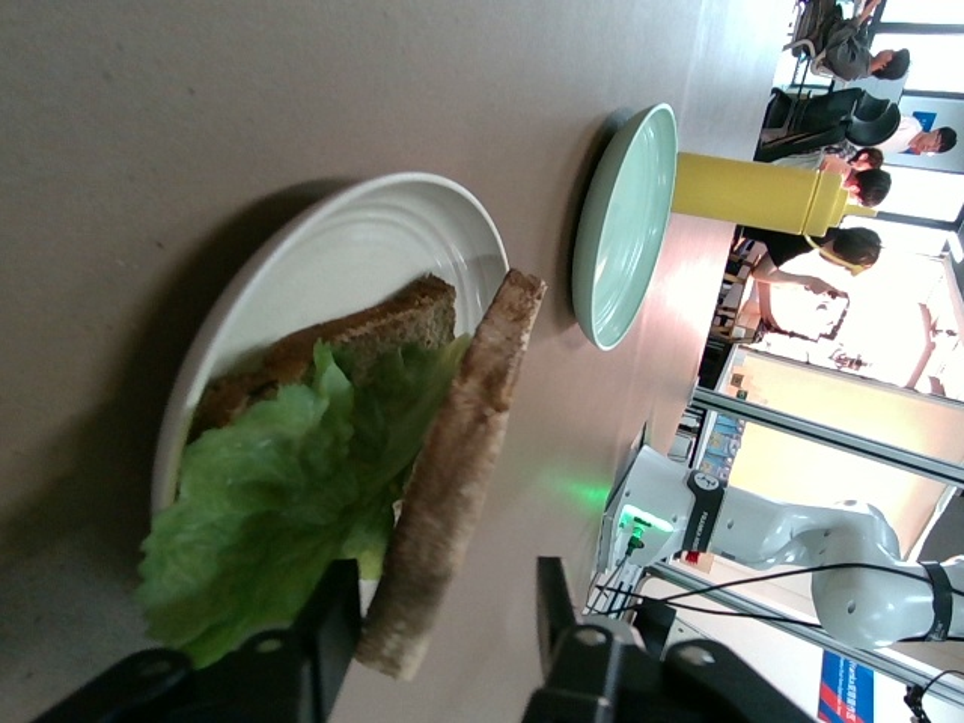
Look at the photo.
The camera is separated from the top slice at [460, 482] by 16.4 centimetres.
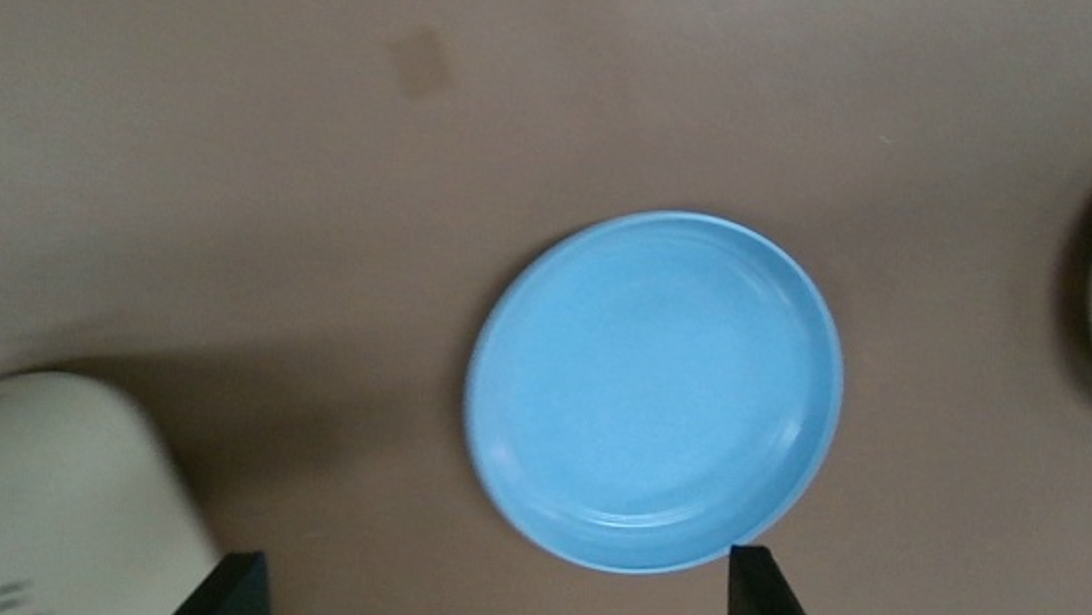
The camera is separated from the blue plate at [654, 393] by 42.1 centimetres.
